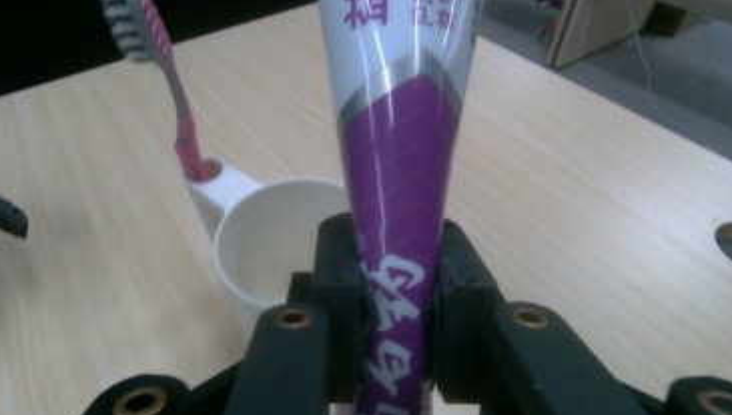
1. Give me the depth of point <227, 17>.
59.8 centimeters
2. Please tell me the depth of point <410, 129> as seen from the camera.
7.9 centimeters
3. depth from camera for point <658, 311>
28.0 centimeters
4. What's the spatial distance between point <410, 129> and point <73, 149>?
40.5 centimeters
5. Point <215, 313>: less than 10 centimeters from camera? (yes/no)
no
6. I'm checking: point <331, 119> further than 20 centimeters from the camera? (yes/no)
yes
